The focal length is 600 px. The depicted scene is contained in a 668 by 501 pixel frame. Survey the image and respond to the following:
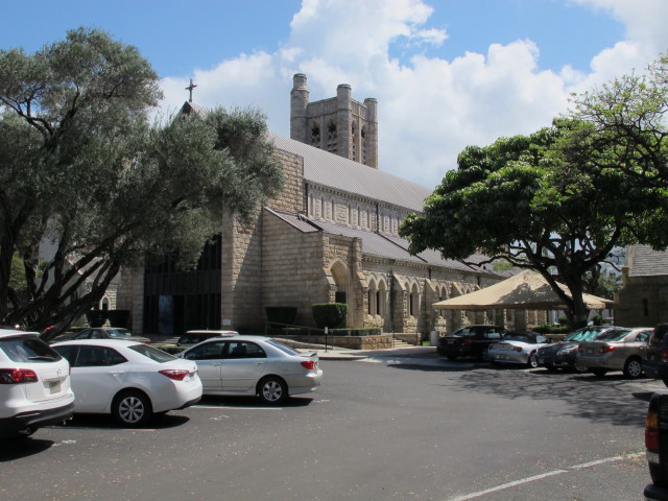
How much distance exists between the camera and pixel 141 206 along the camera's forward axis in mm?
14820

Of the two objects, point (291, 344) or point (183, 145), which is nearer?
point (183, 145)

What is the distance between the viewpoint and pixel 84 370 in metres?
9.66

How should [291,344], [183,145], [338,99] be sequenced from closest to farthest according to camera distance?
[183,145] < [291,344] < [338,99]

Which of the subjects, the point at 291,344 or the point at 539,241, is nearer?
the point at 539,241

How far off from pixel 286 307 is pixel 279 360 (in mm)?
20006

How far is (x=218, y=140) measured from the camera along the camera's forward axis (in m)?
18.0

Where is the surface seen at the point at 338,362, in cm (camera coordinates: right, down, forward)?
(17, 417, 2227)

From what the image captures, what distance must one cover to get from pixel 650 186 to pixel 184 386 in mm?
15935

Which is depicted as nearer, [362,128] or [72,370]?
[72,370]

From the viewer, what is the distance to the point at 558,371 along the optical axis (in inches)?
776

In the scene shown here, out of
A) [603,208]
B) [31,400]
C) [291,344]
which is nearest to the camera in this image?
[31,400]

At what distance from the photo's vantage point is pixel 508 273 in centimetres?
5447

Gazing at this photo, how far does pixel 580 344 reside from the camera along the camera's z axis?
692 inches

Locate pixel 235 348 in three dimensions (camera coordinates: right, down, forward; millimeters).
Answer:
(-2022, 2000, 12281)

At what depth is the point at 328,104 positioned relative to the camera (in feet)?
216

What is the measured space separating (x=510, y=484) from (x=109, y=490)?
164 inches

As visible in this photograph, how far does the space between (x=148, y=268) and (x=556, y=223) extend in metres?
24.2

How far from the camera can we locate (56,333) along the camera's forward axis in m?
15.4

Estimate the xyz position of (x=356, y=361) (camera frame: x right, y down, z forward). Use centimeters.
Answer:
(86, 424, 2288)

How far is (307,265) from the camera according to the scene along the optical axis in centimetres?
3247

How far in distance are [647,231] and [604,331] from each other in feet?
20.7

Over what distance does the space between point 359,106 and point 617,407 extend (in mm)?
58855
